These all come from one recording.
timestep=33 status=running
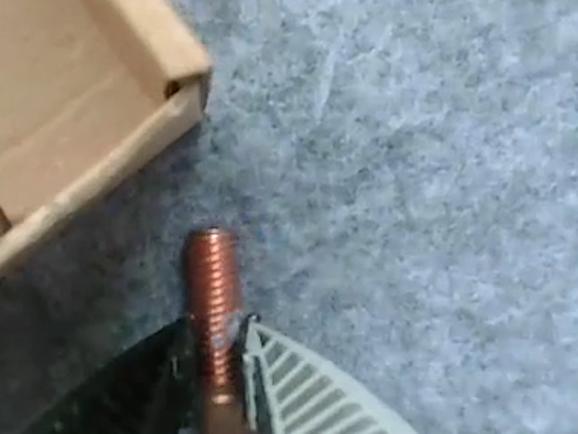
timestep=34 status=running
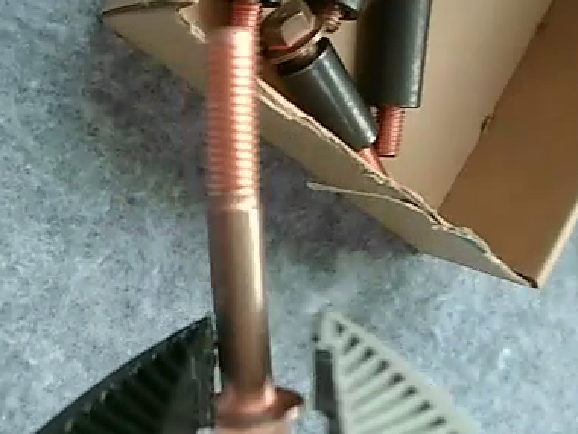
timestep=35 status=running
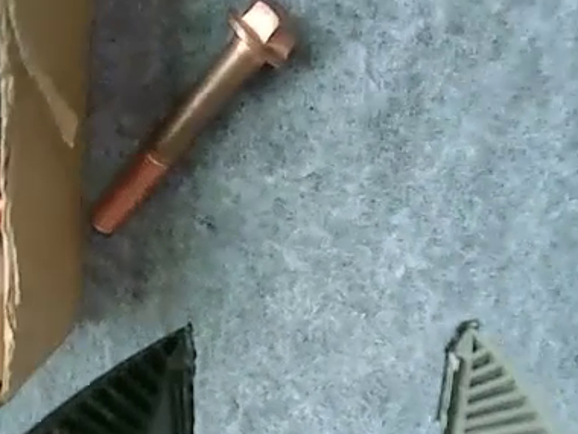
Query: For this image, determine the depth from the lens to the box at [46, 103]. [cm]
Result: approximately 15.4 cm
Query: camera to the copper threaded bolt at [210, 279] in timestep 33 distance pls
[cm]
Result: approximately 11.9 cm
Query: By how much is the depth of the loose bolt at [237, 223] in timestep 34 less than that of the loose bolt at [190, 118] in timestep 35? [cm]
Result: 5.8 cm
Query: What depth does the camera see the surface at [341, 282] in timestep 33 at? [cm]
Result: approximately 12.7 cm
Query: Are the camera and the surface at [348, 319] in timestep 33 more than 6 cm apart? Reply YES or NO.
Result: YES
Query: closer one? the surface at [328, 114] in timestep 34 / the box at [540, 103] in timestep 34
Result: the surface at [328, 114] in timestep 34
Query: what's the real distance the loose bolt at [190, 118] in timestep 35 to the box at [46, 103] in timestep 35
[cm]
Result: approximately 3.6 cm
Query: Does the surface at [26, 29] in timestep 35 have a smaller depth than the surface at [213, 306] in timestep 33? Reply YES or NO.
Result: NO
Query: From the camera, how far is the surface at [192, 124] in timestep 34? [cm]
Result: approximately 20.1 cm
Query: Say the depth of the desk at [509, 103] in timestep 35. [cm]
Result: approximately 17.2 cm
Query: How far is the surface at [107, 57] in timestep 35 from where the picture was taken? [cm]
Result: approximately 18.1 cm
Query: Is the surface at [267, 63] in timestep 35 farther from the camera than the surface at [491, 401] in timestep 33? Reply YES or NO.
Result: YES
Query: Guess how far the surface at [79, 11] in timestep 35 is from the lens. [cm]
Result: approximately 16.9 cm
